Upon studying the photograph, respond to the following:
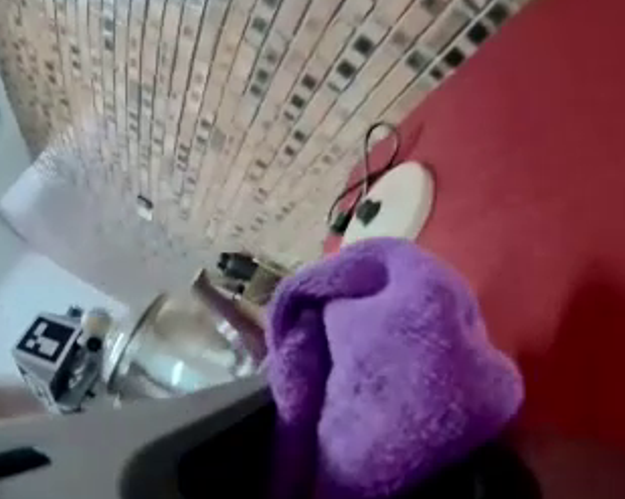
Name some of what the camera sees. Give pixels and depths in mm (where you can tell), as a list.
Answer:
- kettle [168, 338]
- cloth [381, 382]: 72 mm

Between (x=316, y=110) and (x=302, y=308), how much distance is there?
0.822 m

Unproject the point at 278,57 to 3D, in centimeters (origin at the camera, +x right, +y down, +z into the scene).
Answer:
(-9.6, -49.3, 69.7)

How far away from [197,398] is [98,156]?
180.1 centimetres

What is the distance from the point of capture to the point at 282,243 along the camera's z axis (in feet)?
4.972

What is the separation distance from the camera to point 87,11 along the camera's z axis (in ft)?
2.271

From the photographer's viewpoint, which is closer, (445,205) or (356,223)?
(445,205)

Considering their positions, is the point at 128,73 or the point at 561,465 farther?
the point at 128,73

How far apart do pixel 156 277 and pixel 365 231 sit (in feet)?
10.139

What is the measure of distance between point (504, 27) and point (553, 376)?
1.401 feet

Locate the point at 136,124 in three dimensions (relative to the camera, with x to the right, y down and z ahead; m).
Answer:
(-0.724, -0.492, 1.094)

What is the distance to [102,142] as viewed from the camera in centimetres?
128.2

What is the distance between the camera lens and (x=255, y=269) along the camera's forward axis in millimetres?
1692

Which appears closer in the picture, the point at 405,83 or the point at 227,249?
the point at 405,83

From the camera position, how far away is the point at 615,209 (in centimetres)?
11.5

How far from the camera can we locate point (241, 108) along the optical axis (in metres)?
0.878

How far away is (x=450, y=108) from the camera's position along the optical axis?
345 mm

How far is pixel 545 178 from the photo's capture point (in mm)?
168
